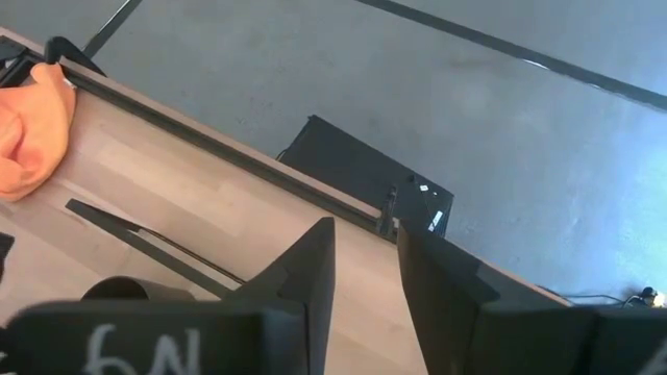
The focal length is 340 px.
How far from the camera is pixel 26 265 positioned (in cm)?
50.4

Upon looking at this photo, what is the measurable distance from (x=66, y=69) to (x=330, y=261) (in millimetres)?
744

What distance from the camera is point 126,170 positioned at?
0.550 m

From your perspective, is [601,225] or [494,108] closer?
[601,225]

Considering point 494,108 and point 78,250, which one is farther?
point 494,108

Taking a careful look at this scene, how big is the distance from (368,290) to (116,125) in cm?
50.4

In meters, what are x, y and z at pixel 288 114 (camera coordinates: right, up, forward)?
(-0.215, 0.352, 1.609)

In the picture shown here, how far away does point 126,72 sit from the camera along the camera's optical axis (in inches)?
67.84

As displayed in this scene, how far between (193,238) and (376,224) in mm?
277

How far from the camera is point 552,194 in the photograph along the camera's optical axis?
1.424 metres

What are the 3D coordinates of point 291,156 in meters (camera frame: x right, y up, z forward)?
(-0.117, 0.087, 0.941)

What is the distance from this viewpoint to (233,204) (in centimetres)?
52.5

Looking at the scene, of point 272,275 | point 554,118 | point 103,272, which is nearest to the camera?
point 272,275

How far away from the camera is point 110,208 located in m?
0.529

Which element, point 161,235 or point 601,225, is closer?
point 161,235

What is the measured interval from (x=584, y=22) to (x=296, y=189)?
1.979 metres

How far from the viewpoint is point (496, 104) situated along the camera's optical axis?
157.7cm

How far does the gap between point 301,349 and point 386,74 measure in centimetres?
172.7

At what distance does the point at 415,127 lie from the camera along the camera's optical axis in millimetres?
1558

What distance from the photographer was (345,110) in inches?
63.14

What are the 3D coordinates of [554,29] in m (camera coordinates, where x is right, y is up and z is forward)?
(1.127, 0.807, 1.703)

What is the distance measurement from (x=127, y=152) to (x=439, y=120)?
1.329 metres

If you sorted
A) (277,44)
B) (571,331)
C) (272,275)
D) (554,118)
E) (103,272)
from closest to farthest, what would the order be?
1. (571,331)
2. (272,275)
3. (103,272)
4. (554,118)
5. (277,44)
